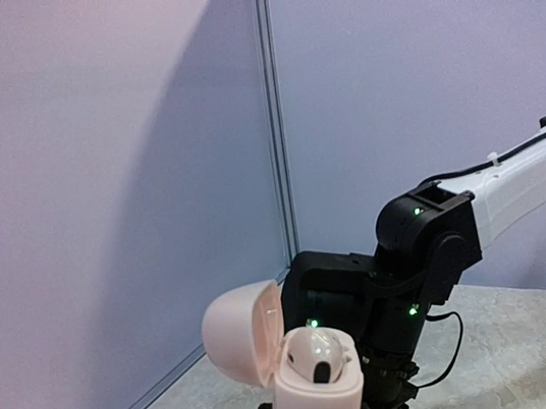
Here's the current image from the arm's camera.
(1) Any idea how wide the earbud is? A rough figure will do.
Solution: 12 millimetres
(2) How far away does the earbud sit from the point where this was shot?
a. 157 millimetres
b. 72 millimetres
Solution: b
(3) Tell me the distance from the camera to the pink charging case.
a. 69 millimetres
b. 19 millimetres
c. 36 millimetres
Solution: a
